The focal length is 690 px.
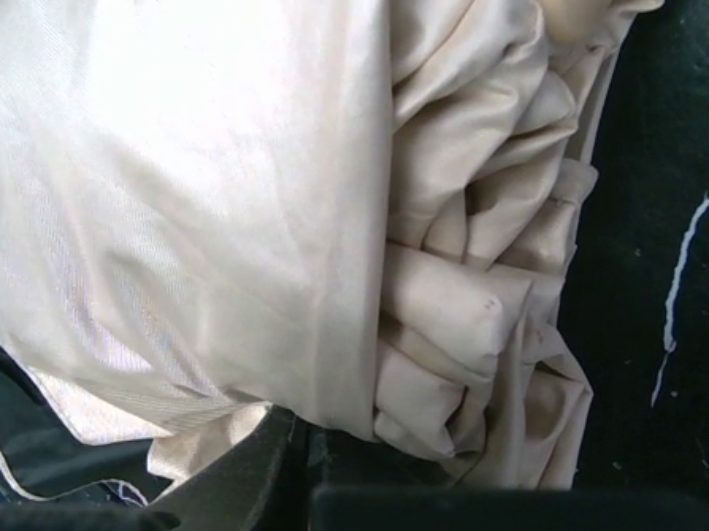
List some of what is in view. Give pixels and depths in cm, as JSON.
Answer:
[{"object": "bundled cloth", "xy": [153, 195], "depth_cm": 8.0}]

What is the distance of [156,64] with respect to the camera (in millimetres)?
77

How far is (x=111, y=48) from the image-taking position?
79 mm

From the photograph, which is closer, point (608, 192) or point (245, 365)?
point (245, 365)

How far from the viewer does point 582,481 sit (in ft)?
0.40

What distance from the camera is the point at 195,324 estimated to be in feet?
0.28

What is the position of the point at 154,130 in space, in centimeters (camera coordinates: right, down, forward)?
(-2.2, -1.5, 7.7)

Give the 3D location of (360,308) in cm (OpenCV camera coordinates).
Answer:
(0.1, 0.5, 7.3)

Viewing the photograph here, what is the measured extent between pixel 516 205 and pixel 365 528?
0.06m

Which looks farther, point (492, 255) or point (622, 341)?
point (622, 341)

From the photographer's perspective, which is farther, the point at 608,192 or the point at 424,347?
the point at 608,192

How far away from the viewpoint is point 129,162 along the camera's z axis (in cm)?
8.0

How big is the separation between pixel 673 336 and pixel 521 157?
4.7cm

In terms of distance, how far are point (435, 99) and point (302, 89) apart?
0.044 ft

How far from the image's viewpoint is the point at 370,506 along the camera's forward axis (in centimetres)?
3.3

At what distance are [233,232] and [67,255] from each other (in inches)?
1.17

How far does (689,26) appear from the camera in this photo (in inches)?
3.84

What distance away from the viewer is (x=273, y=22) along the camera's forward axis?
69mm
